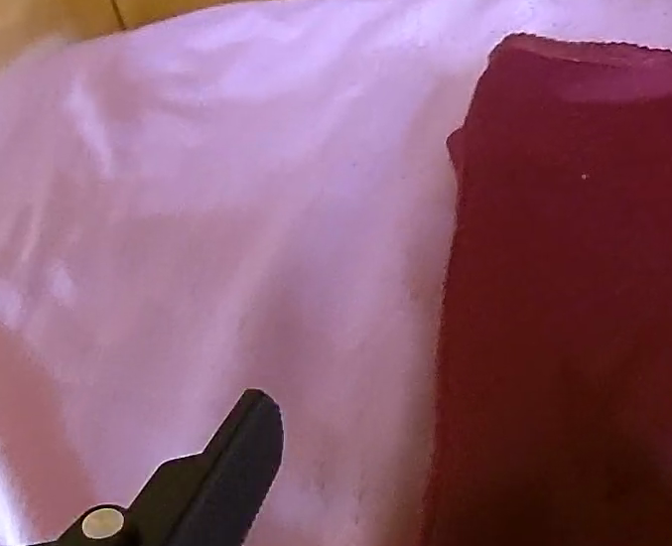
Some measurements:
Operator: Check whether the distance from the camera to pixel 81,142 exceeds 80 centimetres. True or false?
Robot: false
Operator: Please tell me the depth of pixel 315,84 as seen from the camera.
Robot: 41 centimetres
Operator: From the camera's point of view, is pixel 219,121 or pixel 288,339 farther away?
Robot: pixel 219,121
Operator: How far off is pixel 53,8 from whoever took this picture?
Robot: 71 centimetres
